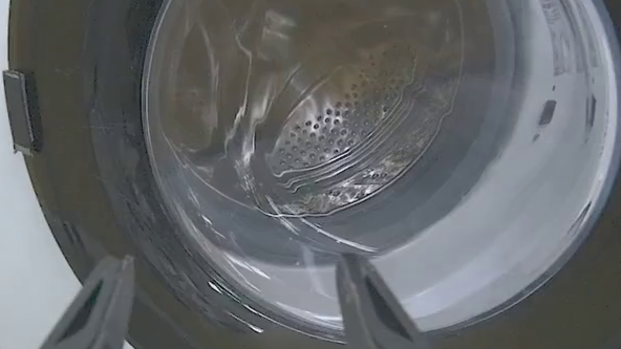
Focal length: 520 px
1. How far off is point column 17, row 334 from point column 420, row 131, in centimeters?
Straight line: 43.4 centimeters.
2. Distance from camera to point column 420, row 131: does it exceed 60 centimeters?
no
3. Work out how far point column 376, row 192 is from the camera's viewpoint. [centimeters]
Roughly 50.4 centimeters.
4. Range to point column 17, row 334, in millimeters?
It's about 460 millimeters away.
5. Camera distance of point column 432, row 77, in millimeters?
Close to 469 millimeters.
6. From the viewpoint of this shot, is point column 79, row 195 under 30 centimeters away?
no
